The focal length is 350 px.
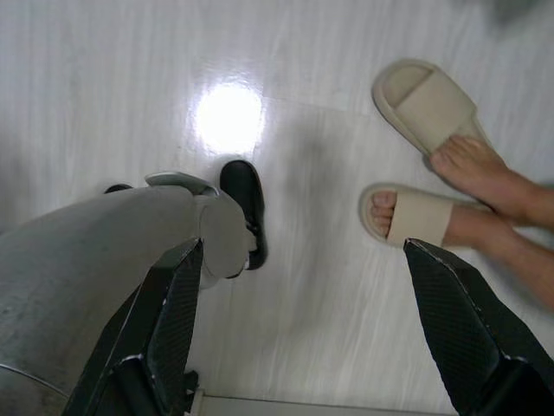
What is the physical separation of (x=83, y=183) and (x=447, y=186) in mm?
663

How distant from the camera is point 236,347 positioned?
0.678 metres

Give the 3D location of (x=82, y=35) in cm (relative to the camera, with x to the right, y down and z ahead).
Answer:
(-32.2, -27.9, 58.1)

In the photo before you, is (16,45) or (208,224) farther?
(16,45)

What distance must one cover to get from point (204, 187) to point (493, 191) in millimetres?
505

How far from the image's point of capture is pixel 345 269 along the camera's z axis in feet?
2.194

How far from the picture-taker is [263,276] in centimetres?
66.0

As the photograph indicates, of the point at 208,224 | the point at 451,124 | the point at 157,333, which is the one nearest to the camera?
the point at 157,333

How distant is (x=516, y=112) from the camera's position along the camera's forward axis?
63.3 centimetres

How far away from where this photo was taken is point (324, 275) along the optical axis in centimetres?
66.7

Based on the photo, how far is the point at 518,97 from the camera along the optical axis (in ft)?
2.057

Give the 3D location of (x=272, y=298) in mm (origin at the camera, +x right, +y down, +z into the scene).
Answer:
(-9, 179, 667)

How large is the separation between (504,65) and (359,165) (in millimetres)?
305

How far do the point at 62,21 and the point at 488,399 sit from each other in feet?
2.379

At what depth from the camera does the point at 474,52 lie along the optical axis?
60.7 cm

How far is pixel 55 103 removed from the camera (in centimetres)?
59.5

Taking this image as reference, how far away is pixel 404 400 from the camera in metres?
0.723

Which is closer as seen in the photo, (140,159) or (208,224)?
(208,224)

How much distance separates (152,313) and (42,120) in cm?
66.4

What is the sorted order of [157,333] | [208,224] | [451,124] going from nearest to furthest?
[157,333] → [208,224] → [451,124]

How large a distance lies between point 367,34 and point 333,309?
0.502 meters

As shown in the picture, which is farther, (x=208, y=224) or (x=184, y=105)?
(x=184, y=105)

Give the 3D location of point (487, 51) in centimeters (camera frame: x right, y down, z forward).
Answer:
(36.6, -26.5, 60.7)
